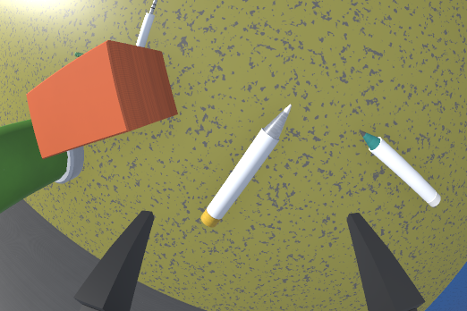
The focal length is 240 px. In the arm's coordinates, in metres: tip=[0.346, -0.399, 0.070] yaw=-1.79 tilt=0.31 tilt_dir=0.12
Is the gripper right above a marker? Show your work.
Marker: at (245, 170)
Where the gripper would land: (261, 167)
Offset right in the image ≈ -0.011 m
Offset up in the image ≈ 0.004 m
Image right, in the arm's axes = (cos(yaw), sin(yaw)) = (cos(-1.79), sin(-1.79)) = (-0.217, -0.976)
Image up, in the arm's axes = (-sin(yaw), cos(yaw)) = (0.976, -0.217)
Move = offset right × image right + offset up × image up = -0.011 × (-0.217, -0.976) + 0.004 × (0.976, -0.217) = (0.006, 0.010) m
Goal = tip + move = (0.346, -0.399) + (0.006, 0.010) = (0.352, -0.389) m
Length of the move = √(0.006² + 0.010²) = 0.012 m
Lined up (within 0.02 m)? 0.012 < 0.02, so yes
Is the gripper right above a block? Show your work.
Block: at (100, 97)
Where the gripper would land: (261, 167)
Offset right in the image ≈ -0.091 m
Offset up in the image ≈ 0.064 m
Image right, in the arm's axes = (cos(yaw), sin(yaw)) = (cos(-1.79), sin(-1.79)) = (-0.217, -0.976)
Image up, in the arm's axes = (-sin(yaw), cos(yaw)) = (0.976, -0.217)
Move = offset right × image right + offset up × image up = -0.091 × (-0.217, -0.976) + 0.064 × (0.976, -0.217) = (0.082, 0.075) m
Goal = tip + move = (0.346, -0.399) + (0.082, 0.075) = (0.428, -0.324) m
Length of the move = √(0.082² + 0.075²) = 0.111 m
Lined up (within 0.02 m)? 0.111 ≥ 0.02, so no
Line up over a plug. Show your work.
Plug: at (146, 26)
Where the gripper would land: (261, 167)
Offset right in the image ≈ -0.099 m
Offset up in the image ≈ 0.120 m
Image right, in the arm's axes = (cos(yaw), sin(yaw)) = (cos(-1.79), sin(-1.79)) = (-0.217, -0.976)
Image up, in the arm's axes = (-sin(yaw), cos(yaw)) = (0.976, -0.217)
Move = offset right × image right + offset up × image up = -0.099 × (-0.217, -0.976) + 0.120 × (0.976, -0.217) = (0.139, 0.071) m
Goal = tip + move = (0.346, -0.399) + (0.139, 0.071) = (0.485, -0.328) m
Length of the move = √(0.139² + 0.071²) = 0.156 m
Lined up before the move (within 0.02 m)? 0.156 ≥ 0.02, so no
